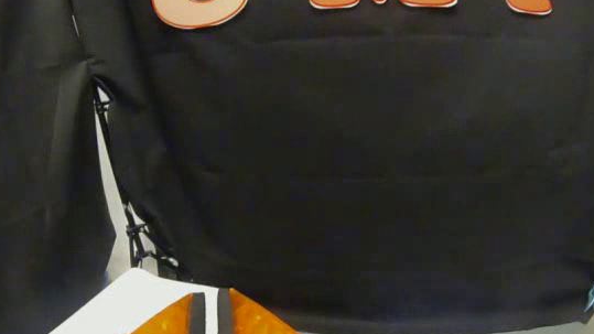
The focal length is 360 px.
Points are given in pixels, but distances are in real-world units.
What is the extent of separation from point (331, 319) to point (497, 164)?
0.864m

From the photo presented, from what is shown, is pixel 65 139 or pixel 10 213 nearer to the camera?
pixel 10 213

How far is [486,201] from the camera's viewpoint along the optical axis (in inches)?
41.00

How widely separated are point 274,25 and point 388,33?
0.318m

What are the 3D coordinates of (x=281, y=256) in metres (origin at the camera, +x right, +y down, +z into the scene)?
(-0.044, 0.355, 1.223)

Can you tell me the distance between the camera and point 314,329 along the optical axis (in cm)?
125.8

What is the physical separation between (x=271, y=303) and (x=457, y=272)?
0.711 m

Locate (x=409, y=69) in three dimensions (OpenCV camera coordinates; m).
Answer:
(0.324, -0.298, 0.942)

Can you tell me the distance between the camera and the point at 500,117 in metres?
0.954

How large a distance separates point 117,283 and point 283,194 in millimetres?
674

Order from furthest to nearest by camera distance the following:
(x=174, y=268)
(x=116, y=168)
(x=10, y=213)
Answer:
(x=174, y=268) → (x=116, y=168) → (x=10, y=213)

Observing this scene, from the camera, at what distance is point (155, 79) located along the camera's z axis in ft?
3.512

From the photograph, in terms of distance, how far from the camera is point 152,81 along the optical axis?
1084 millimetres

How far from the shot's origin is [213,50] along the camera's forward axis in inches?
39.12

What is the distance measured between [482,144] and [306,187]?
1.850ft

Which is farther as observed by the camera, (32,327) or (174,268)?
(174,268)

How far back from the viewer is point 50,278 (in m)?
0.824

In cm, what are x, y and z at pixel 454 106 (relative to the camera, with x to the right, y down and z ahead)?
(46.2, -18.9, 96.1)

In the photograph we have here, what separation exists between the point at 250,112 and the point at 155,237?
699 millimetres

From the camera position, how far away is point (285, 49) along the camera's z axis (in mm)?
963

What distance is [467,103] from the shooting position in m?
0.952

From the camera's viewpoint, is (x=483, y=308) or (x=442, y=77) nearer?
(x=442, y=77)

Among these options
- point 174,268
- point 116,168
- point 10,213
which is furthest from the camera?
point 174,268
